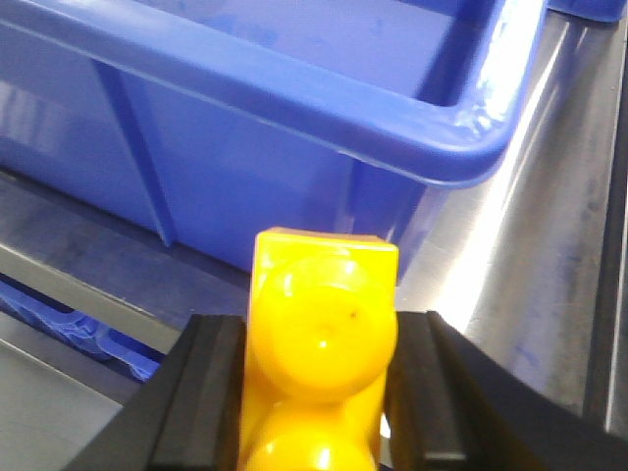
Q1. Out of the point at <354, 196> and the yellow studded brick seen at <319, 343>, which is closer in? Reply in plain English.
A1. The yellow studded brick seen at <319, 343>, I think.

Q2. Let me know the depth of the point at <383, 171>. Answer in metres. Roughly is fine. Reply in plain English.
A2. About 0.18 m from the camera.

Q3. I want to know how far the point at <199, 443> is from the camera. Answer in metres. Roughly is fine. Reply in plain English.
A3. It's roughly 0.08 m from the lens.

